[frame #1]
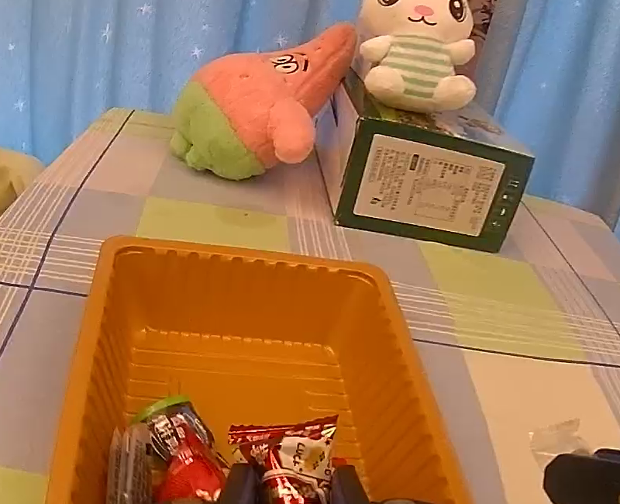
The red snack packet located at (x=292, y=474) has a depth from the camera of 137mm.
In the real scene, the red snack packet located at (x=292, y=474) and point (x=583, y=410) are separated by 413mm, point to point.
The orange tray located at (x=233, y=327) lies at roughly 434mm from the camera.
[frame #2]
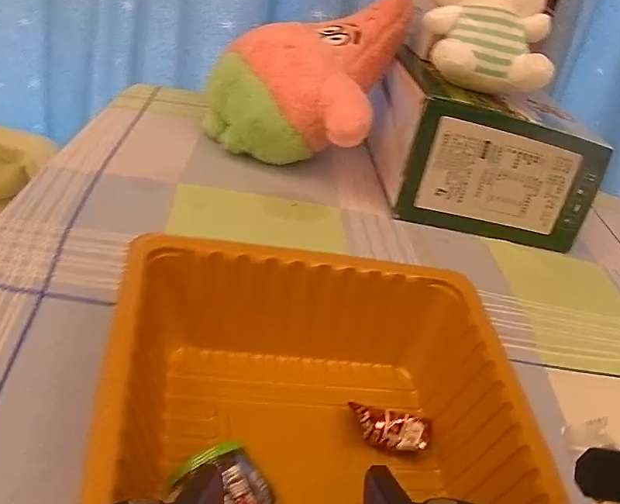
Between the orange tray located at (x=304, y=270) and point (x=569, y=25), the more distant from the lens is point (x=569, y=25).
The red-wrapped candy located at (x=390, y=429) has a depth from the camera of 310mm.
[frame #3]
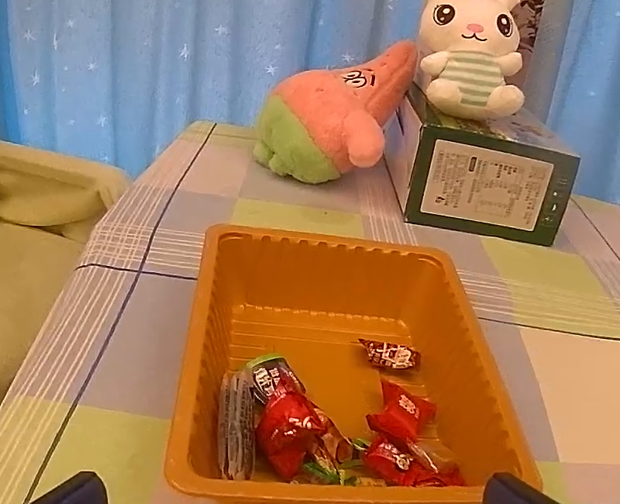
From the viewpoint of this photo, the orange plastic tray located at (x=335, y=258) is 499mm away.
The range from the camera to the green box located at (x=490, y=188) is 668mm.
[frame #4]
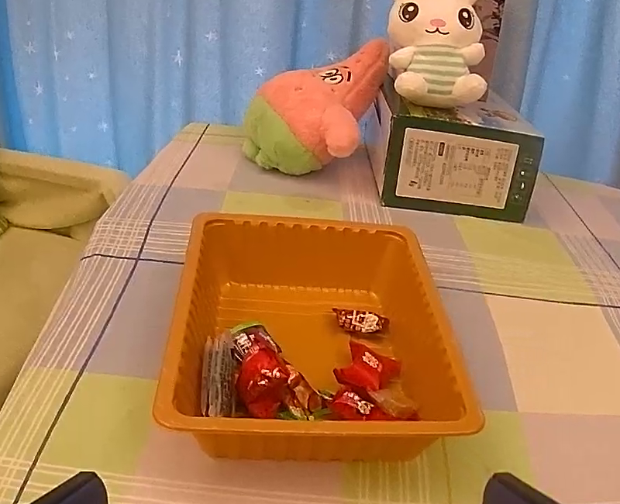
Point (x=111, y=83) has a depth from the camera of 1264mm.
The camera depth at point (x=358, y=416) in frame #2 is 317mm.
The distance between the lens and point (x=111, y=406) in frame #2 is 225mm.
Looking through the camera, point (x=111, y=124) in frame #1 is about 745mm away.
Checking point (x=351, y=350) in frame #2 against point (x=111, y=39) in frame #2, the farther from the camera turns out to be point (x=111, y=39) in frame #2.
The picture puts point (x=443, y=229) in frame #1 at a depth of 637mm.
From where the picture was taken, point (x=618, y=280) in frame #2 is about 560mm away.
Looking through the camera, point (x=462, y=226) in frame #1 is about 638mm away.
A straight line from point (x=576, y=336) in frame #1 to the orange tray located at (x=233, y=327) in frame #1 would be 357mm long.
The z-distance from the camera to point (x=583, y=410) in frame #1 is 458mm.
